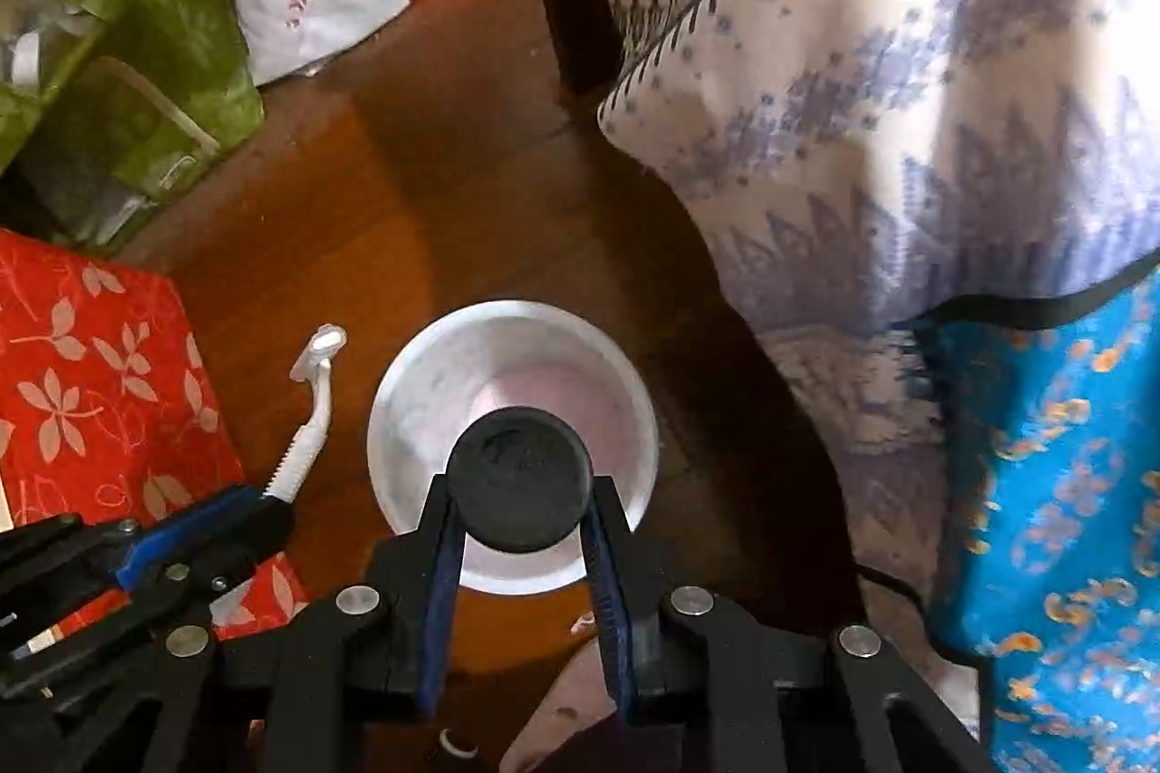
Width across the black-capped tube at x=520, y=484, please. Use m. 0.029
